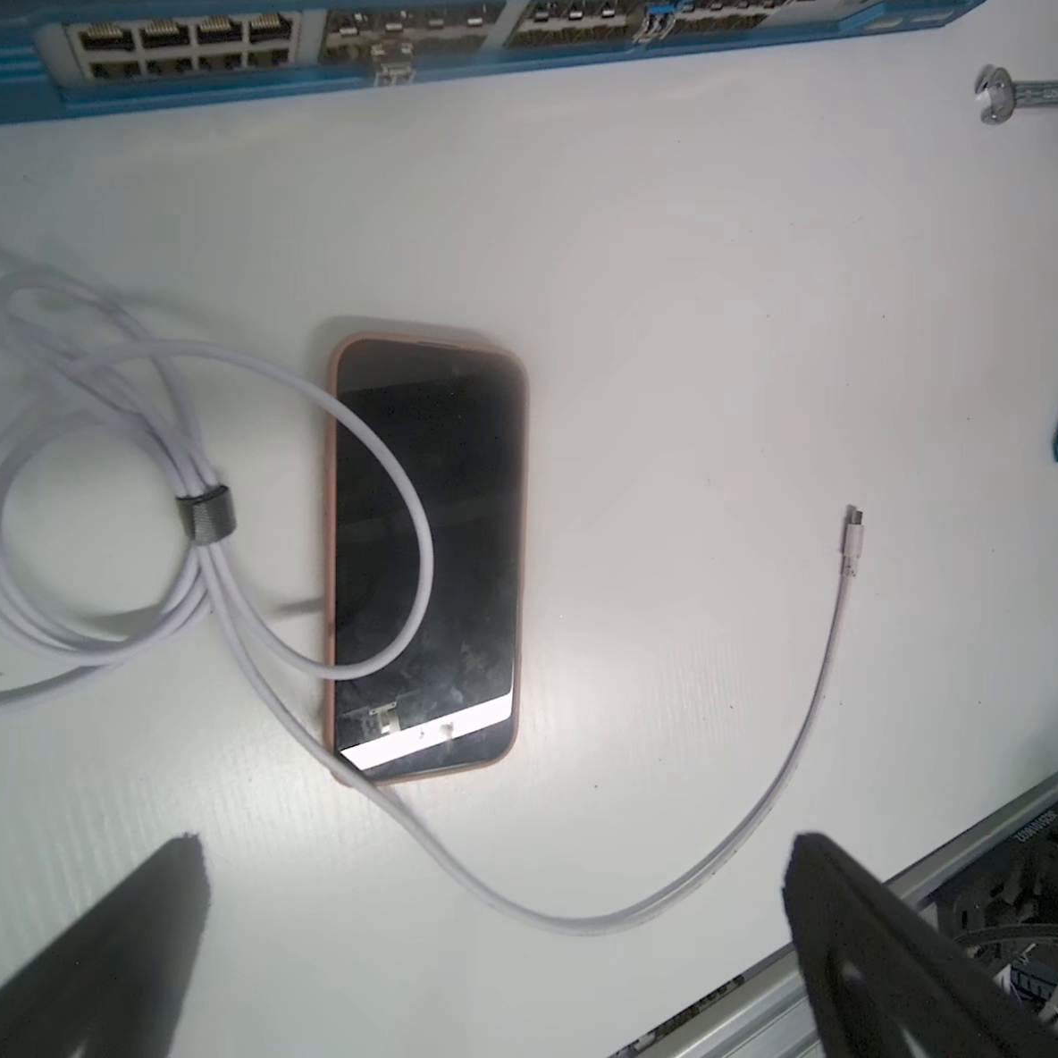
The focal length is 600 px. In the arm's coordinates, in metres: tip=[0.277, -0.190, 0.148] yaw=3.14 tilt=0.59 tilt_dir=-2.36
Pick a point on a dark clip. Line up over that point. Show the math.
Dark clip: pixel (203, 516)
Going straight down, the gripper lands at: (350, 664)
Gap right in the image ≈ -0.041 m
Gap up in the image ≈ 0.046 m
Image right, in the arm's axes = (cos(yaw), sin(yaw)) = (cos(3.14), sin(3.14)) = (-1.000, 0.002)
Image up, in the arm's axes = (-sin(yaw), cos(yaw)) = (-0.002, -1.000)
Move = gap right × image right + gap up × image up = -0.041 × (-1.000, 0.002) + 0.046 × (-0.002, -1.000) = (0.041, -0.046) m
Goal = tip + move = (0.277, -0.190) + (0.041, -0.046) = (0.318, -0.236) m
Distance to move = √(0.041² + (-0.046)²) = 0.062 m
Lined up before moving (within 0.02 m)? 0.062 ≥ 0.02, so no
